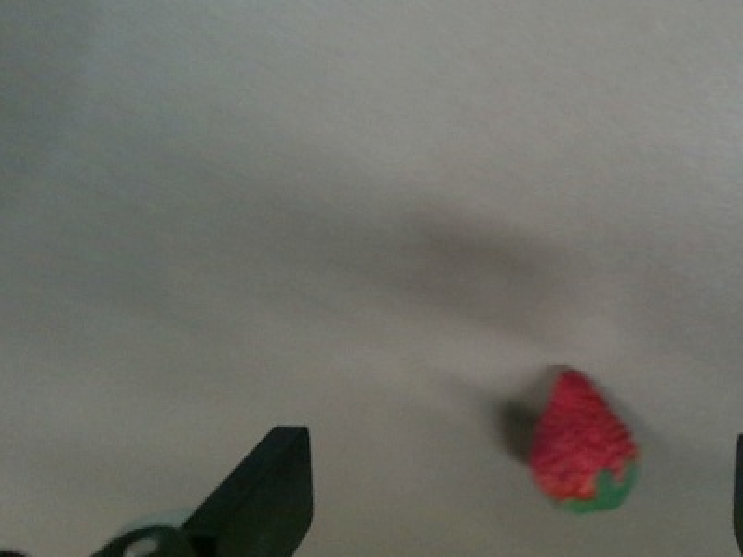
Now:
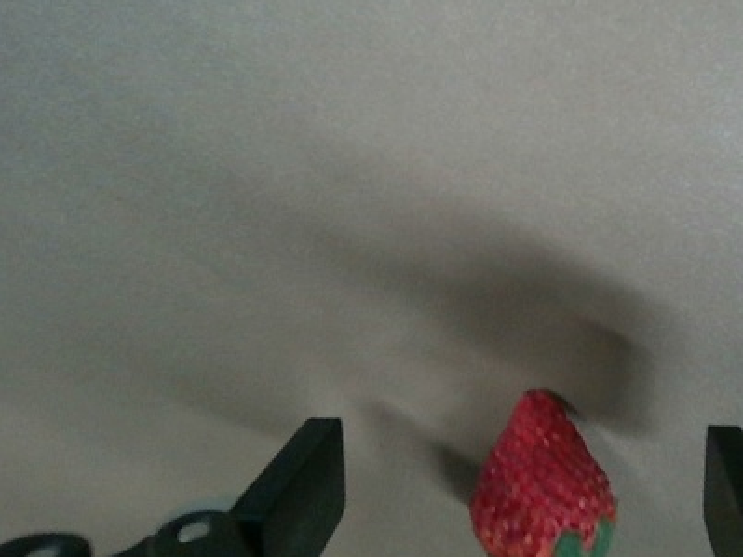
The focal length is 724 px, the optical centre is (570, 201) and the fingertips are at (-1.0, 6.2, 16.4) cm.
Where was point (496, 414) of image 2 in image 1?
[525, 380]
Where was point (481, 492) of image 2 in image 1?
[532, 447]
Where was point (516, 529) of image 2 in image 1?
[563, 471]
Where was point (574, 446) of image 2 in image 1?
[601, 407]
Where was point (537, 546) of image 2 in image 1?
[580, 482]
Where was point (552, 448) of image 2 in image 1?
[585, 410]
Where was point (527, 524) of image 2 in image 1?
[571, 466]
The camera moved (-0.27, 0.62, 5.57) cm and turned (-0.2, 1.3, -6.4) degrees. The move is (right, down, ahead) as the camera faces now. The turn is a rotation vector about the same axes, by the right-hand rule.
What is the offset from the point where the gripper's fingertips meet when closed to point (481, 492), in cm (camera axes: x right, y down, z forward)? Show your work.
In image 1: (532, 447)
Lens distortion: small
Corrected for the turn = (532, 447) rotated by (0.2, -1.3, 6.4) degrees = (489, 438)
Disparity in y = 438 - 492 = -54 px
Pixels from centre = 438 - 201 = 237 px
Depth = (focal length * move down - pixels from centre * move ahead) / disparity = (724 * 0.62 - 237 * 5.57) / (-54) = (448.88 - 1320.09) / (-54) = -871.21 / (-54) = 16.1 cm
Right of the camera = (x - centre x) * depth / focal length = (481 - 570) * 16.1 / 724 = -2.0 cm
Down from the camera = (y - centre y) * depth / focal length = (492 - 201) * 16.1 / 724 = 6.5 cm
Offset = (right, down, depth) - fingertips = (-2.0, 6.5, 16.1) - (-1.0, 6.2, 16.4) = (-1.0, 0.3, -0.3) cm
Would closing now pinch that exact spot? yes
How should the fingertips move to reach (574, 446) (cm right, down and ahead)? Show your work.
In image 1: (601, 407)
Lens distortion: small
Corrected for the turn = (601, 407) rotated by (0.2, -1.3, 6.4) degrees = (562, 405)
Disparity in y = 405 - 446 = -41 px
Pixels from centre = 405 - 201 = 204 px
Depth = (focal length * move down - pixels from centre * move ahead) / disparity = (724 * 0.62 - 204 * 5.57) / (-41) = (448.88 - 1136.28) / (-41) = -687.4 / (-41) = 16.8 cm
Right of the camera = (x - centre x) * depth / focal length = (574 - 570) * 16.8 / 724 = 0.1 cm
Down from the camera = (y - centre y) * depth / focal length = (446 - 201) * 16.8 / 724 = 5.7 cm
Offset = (right, down, depth) - fingertips = (0.1, 5.7, 16.8) - (-1.0, 6.2, 16.4) = (1.1, -0.5, 0.4) cm
Would closing now pinch that exact spot? maybe
